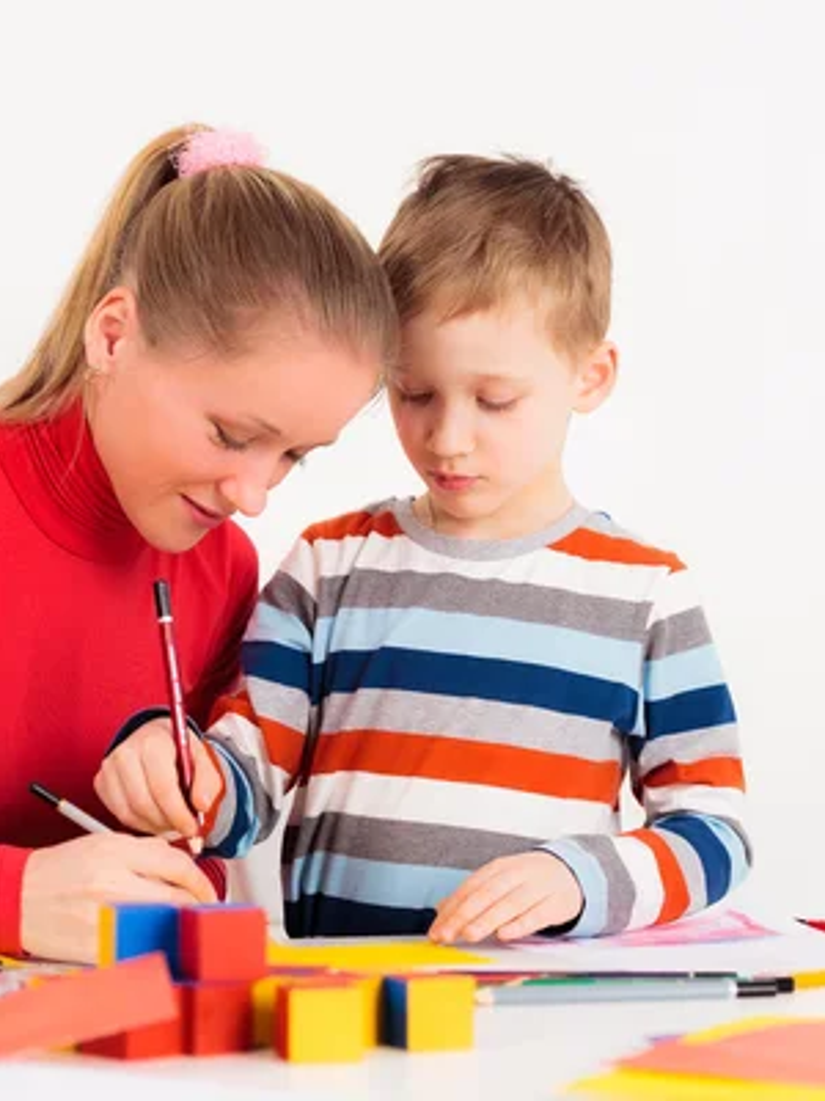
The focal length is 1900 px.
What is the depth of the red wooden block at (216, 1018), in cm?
74.5
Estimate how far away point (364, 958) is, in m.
1.04
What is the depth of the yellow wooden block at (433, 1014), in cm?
76.4
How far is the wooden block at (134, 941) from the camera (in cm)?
78.8
